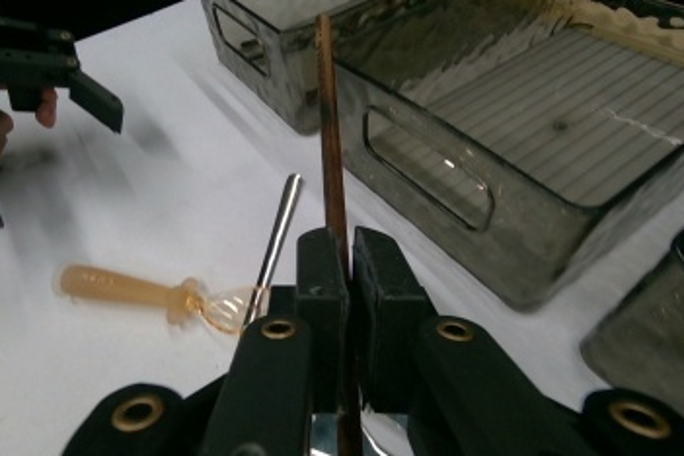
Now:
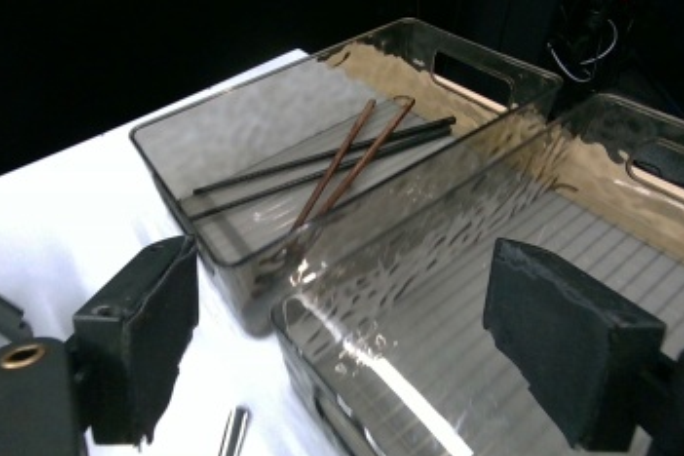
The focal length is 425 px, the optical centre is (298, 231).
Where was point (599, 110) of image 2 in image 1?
out of view
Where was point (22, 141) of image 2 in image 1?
hidden
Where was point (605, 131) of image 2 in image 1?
out of view
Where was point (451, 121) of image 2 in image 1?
out of view
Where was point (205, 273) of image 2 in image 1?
[256, 99]
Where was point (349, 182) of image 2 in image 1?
hidden
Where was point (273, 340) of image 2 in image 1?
[319, 137]
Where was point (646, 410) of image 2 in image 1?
on the gripper
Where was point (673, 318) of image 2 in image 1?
[671, 107]
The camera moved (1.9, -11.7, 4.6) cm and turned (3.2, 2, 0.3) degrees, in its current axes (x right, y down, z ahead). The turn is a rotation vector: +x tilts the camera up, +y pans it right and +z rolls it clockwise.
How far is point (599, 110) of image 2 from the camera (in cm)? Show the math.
In image 1: out of view, so can't triangulate
Depth ~ 26.8 cm
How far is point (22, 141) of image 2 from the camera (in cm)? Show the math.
In image 1: hidden, so can't triangulate
Depth ~ 60.4 cm
